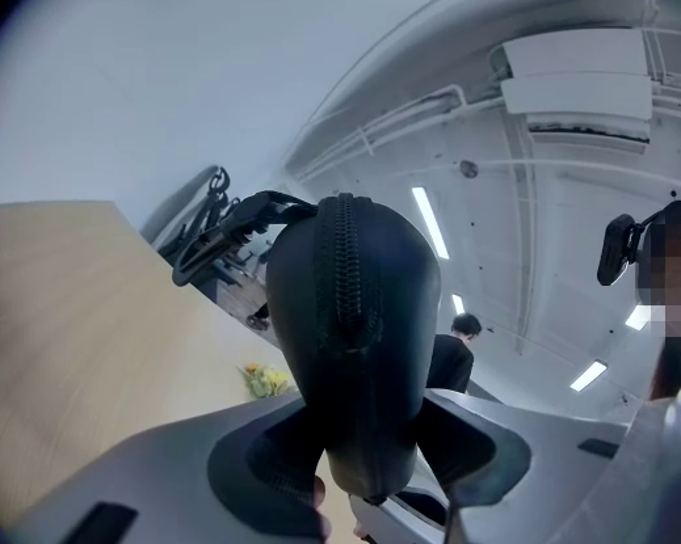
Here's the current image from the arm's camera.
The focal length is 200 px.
Find the distance between the surface at x=353, y=350 and the camera. Give it in centimeters. Number only.
6.5
Please tell me the depth of the surface at x=327, y=286 as seen from the camera. Give it in centimeters. Number only.
6.8
how far apart the case at x=352, y=313 and the surface at x=327, y=286
Give it in centimeters. Number only.
1.3
If I'm looking through this camera, how far away is the surface at x=353, y=298 in centimeters? Number only.
6.6
distance from camera to the case at x=352, y=313 in centimeters? Number only.
6.5
Estimate the camera's range to the surface at x=261, y=154. Give it in centimeters. Number only.
193.0
distance from camera to the surface at x=534, y=232 in centimeters? Number only.
171.4
